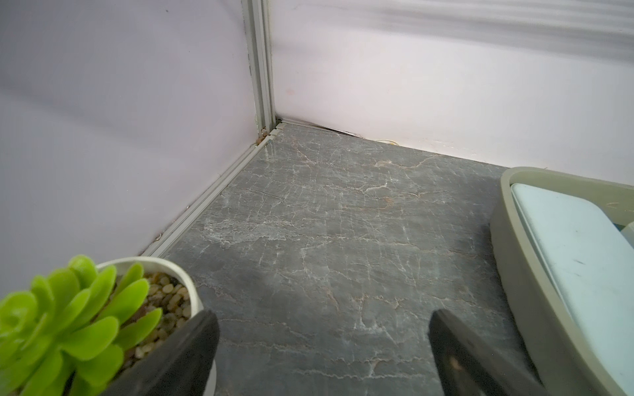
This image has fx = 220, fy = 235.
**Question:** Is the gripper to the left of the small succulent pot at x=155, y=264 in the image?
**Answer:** nope

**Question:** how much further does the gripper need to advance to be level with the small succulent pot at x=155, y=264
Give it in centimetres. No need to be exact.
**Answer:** 4

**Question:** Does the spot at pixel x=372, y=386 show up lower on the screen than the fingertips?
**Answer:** yep

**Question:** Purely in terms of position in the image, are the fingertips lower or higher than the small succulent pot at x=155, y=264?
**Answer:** lower

